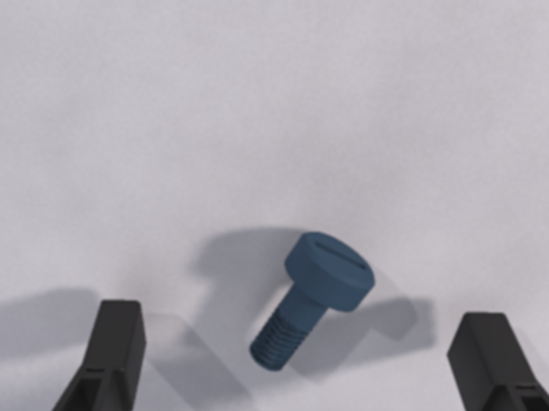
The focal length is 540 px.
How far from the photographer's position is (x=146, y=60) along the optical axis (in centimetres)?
10.8

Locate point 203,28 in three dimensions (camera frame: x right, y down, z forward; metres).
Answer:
(-0.014, -0.034, 0.106)

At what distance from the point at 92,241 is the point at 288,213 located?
4.7 centimetres

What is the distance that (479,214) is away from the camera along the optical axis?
126mm

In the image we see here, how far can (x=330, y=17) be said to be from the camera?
0.352 feet

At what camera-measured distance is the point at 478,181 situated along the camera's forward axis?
12.3 cm

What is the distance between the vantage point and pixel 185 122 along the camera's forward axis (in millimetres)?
114

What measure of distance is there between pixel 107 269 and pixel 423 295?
0.078 metres

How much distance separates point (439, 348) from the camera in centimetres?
14.2

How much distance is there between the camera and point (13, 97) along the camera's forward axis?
109 millimetres

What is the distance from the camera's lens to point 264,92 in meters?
0.112

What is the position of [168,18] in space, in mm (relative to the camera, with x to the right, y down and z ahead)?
(-21, -35, 105)
